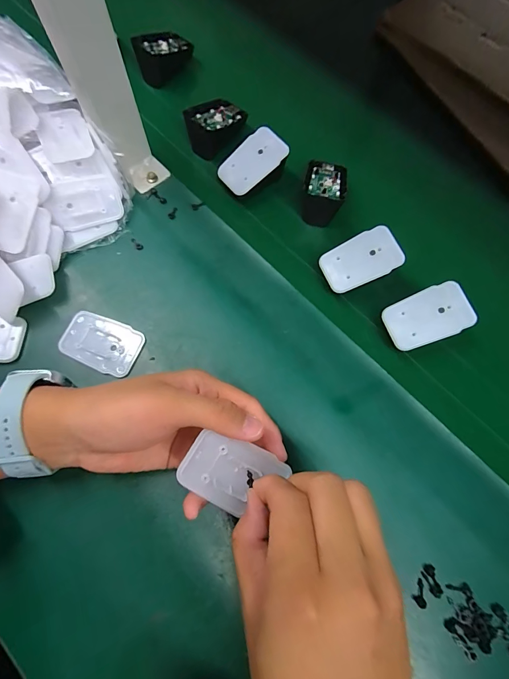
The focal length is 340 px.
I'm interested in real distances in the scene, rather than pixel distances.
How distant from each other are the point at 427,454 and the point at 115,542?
0.837 ft

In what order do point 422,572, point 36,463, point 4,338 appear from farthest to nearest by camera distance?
point 4,338, point 422,572, point 36,463

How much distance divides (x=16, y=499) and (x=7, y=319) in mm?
150

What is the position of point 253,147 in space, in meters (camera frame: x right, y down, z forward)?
(-0.001, -0.192, 0.338)

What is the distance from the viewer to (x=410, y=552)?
0.257 m

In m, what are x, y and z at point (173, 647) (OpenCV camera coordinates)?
(-0.056, 0.214, 0.234)

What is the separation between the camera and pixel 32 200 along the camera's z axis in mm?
303

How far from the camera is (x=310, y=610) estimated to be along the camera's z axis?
132 mm

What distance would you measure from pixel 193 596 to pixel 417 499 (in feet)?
0.609

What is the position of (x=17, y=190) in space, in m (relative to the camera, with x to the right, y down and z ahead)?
(-0.212, -0.134, 0.302)

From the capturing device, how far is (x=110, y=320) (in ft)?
0.998

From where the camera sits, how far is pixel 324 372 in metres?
0.295

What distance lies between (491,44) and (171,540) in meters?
0.660

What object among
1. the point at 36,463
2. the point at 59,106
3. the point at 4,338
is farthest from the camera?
the point at 59,106

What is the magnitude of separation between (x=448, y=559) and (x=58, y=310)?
389 mm

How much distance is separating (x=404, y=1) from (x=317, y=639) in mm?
666

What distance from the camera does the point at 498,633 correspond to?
0.793ft

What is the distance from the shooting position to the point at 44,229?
1.011 ft

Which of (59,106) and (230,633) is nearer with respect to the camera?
(230,633)

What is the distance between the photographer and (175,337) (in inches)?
11.92

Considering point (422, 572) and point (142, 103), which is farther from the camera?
point (142, 103)

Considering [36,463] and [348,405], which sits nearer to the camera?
[36,463]

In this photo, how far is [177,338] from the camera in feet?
0.994
